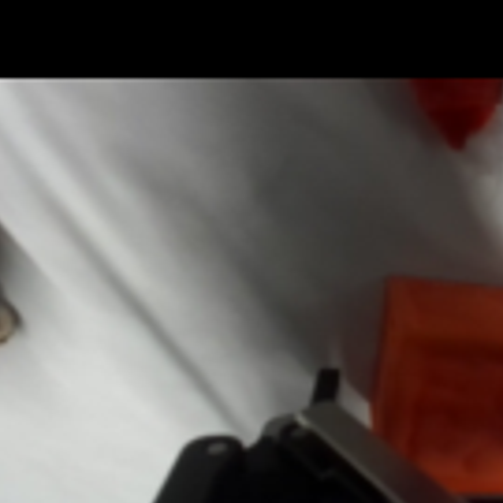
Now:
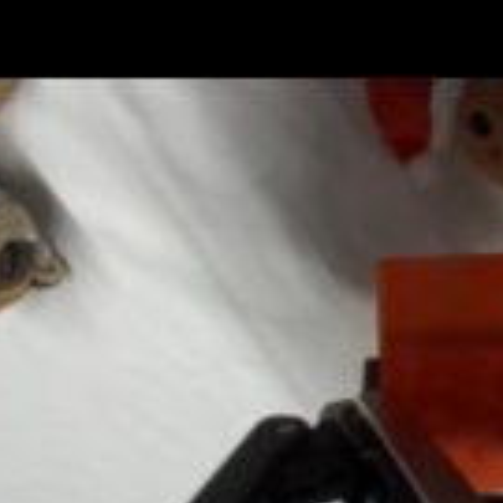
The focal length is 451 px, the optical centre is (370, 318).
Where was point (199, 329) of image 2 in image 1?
[193, 389]
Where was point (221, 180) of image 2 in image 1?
[212, 192]
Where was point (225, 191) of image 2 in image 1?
[217, 206]
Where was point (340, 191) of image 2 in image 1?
[368, 195]
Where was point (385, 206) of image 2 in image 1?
[428, 211]
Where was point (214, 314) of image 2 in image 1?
[211, 369]
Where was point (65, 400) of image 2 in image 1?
[26, 492]
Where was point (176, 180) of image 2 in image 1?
[154, 196]
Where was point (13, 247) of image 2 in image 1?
out of view
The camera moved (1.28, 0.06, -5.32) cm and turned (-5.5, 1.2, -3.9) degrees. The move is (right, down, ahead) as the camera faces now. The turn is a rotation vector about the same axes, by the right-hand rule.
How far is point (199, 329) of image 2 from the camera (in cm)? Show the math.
In image 1: (193, 389)
Lens distortion: small
With the camera's turn undone = (193, 389) rotated by (5.5, -1.2, 3.9) degrees = (181, 333)
Shift in x = 181 − 199 = -18 px
Pixels from centre = 181 − 370 = -189 px
Depth = (focal length × move right − pixels from centre × move ahead) / shift = (451 × 1.28 − (-189) × (-5.32)) / (-18) = (577.28 − 1005.48) / (-18) = -428.2 / (-18) = 23.8 cm
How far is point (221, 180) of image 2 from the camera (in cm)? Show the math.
In image 1: (212, 192)
Lens distortion: small
With the camera's turn undone = (212, 192) rotated by (5.5, -1.2, 3.9) degrees = (207, 131)
Shift in y = 131 − 180 = -49 px
Pixels from centre = 131 − 318 = -187 px
Depth = (focal length × move down − pixels from centre × move ahead) / shift = (451 × 0.06 − (-187) × (-5.32)) / (-49) = (27.06 − 994.84) / (-49) = -967.78 / (-49) = 19.8 cm
